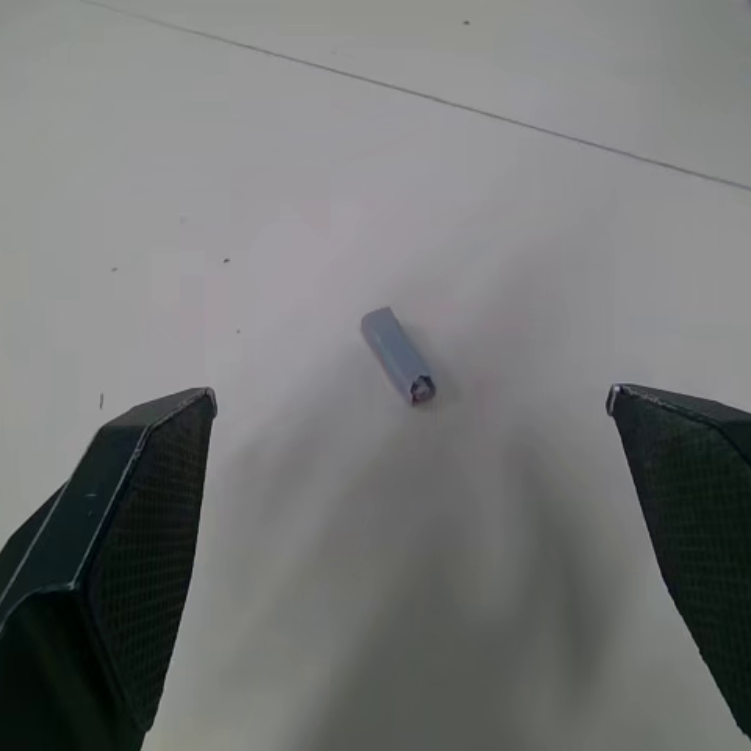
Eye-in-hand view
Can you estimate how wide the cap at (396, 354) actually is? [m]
It measures about 0.011 m.
